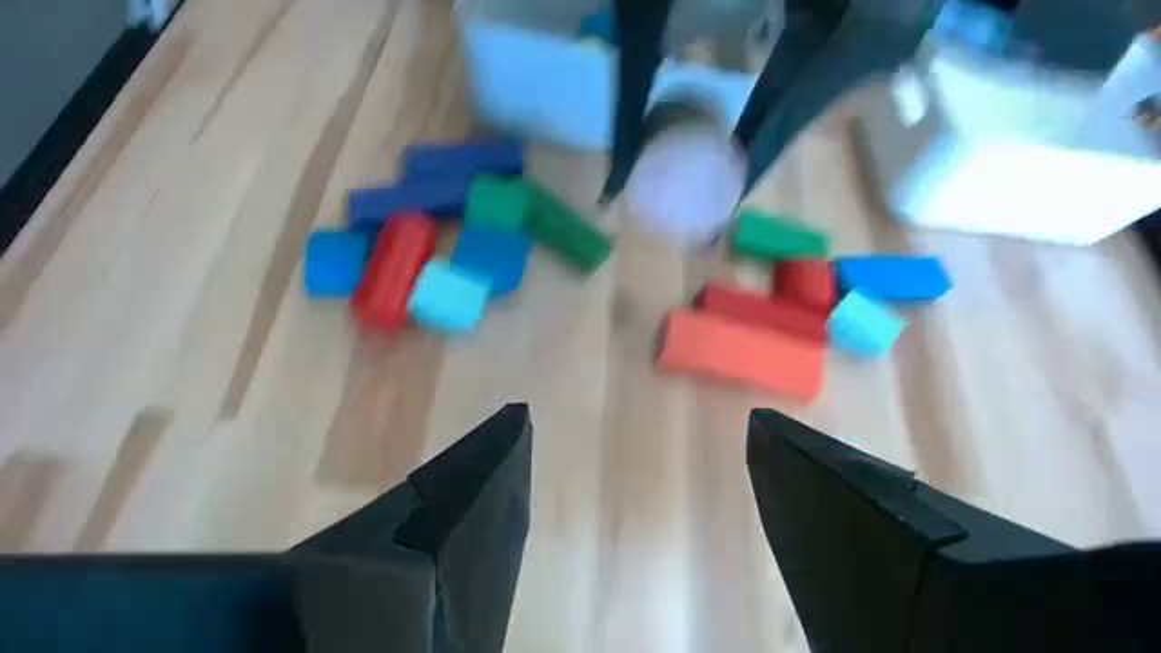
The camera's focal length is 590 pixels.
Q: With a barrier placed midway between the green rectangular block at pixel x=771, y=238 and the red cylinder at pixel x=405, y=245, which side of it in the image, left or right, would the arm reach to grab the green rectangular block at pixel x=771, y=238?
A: Right
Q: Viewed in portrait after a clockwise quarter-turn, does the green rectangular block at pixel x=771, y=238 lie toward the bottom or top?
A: Bottom
